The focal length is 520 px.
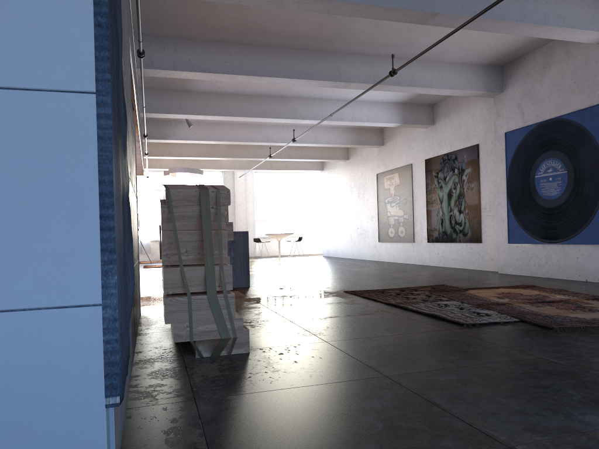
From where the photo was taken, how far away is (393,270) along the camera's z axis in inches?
465

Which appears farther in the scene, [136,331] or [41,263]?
[136,331]

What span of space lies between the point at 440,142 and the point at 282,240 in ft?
39.8

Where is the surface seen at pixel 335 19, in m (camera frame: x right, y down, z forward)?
(0.20, -3.13, 7.48)

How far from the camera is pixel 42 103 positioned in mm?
1664

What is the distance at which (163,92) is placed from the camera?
35.2 feet

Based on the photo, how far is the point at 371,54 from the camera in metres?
9.01

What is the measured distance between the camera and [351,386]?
2.89 meters

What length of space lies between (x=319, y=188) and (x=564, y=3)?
17630 millimetres

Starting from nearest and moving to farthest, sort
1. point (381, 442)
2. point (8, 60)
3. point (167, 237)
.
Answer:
point (8, 60) < point (381, 442) < point (167, 237)

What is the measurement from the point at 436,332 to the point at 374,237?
12.0 m

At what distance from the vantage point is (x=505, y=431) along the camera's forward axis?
217cm

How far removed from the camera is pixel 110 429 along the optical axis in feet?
5.68

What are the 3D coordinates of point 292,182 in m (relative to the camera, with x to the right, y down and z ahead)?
(-1.32, -2.43, 23.68)

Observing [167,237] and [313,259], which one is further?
[313,259]

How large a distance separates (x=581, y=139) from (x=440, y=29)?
2.80 metres

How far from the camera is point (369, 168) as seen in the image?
16.5 m

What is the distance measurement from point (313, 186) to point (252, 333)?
19686mm

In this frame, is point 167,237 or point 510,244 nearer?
point 167,237

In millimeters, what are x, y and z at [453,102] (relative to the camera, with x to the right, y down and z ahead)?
(3020, -3077, 11907)

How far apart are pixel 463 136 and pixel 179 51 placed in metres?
6.44

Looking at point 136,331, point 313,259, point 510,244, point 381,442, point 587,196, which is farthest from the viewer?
point 313,259

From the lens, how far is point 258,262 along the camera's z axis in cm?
1767
